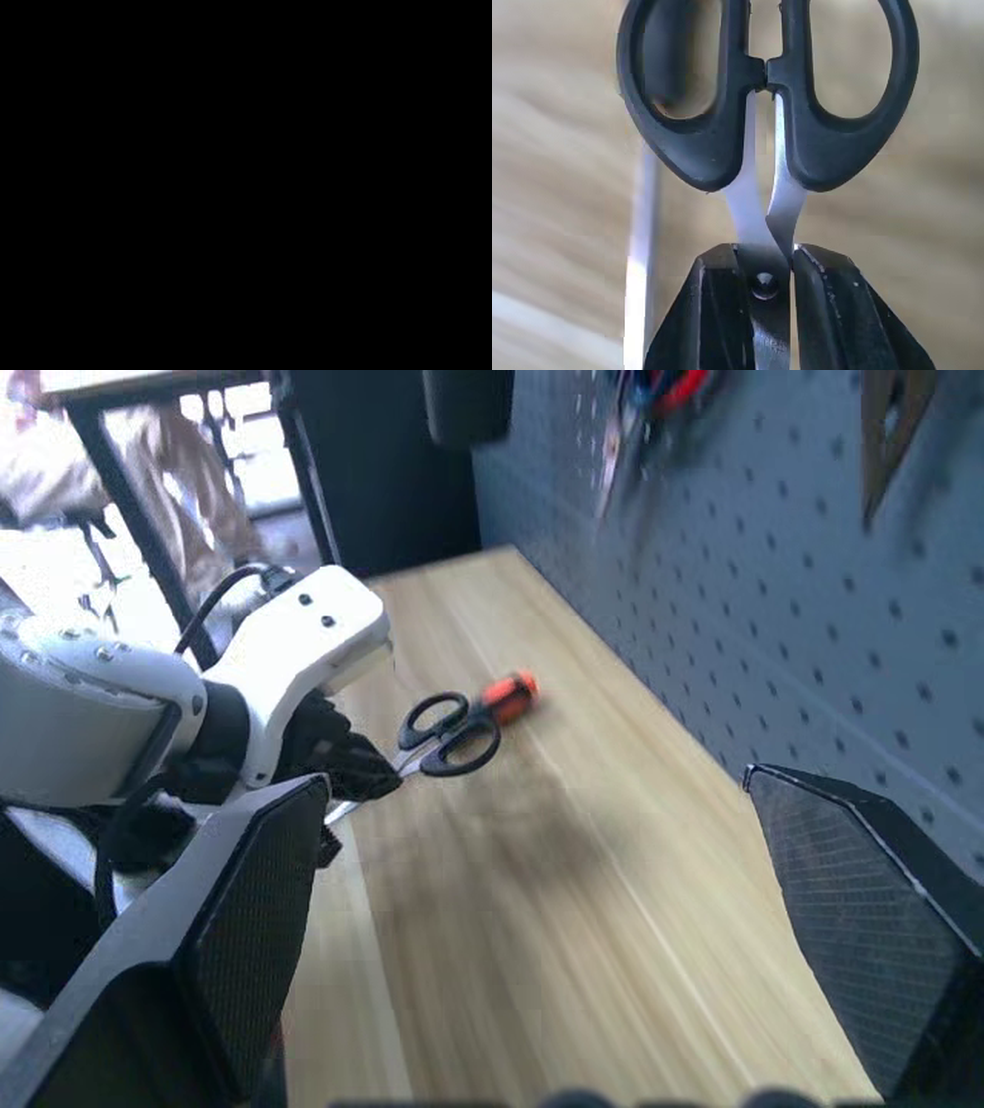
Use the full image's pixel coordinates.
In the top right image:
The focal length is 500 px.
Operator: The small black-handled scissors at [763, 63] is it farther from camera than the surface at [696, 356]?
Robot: yep
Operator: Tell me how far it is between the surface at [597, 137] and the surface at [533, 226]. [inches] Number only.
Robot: 1.7
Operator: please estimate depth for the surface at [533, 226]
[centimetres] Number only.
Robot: 18.5
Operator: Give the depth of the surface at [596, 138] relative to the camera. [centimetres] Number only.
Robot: 17.5
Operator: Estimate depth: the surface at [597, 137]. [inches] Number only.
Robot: 6.9
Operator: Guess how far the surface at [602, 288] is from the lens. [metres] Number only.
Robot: 0.179
